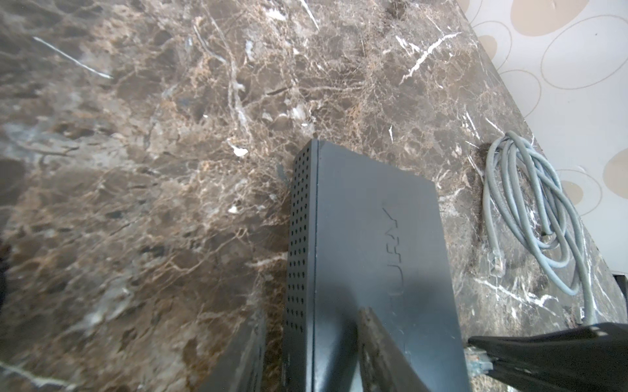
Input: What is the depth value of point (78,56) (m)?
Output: 0.098 m
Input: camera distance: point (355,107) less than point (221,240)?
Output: no
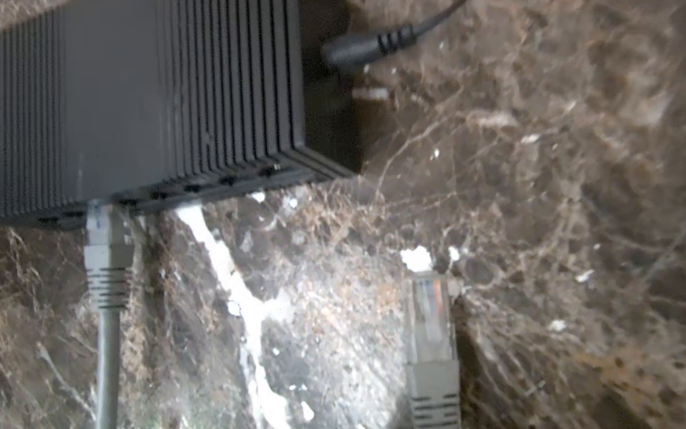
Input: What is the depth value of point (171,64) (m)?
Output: 0.128 m
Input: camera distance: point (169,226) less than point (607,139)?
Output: no
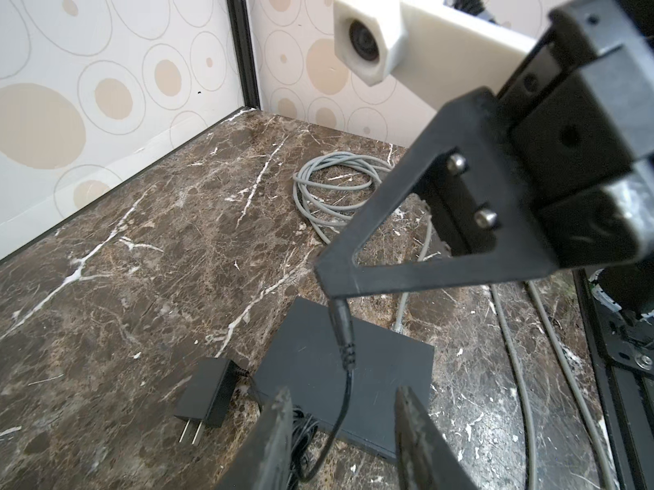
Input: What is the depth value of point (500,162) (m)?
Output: 0.093 m
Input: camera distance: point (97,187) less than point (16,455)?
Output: no
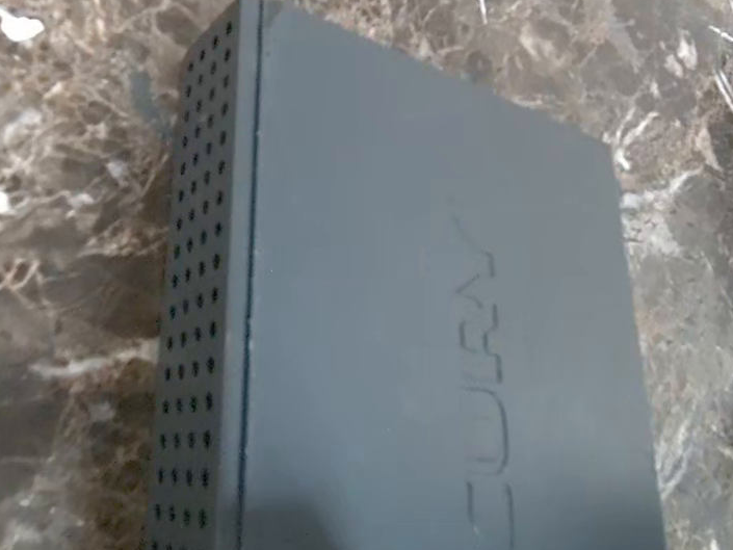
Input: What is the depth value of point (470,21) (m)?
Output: 0.199 m
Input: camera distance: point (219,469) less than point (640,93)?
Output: yes
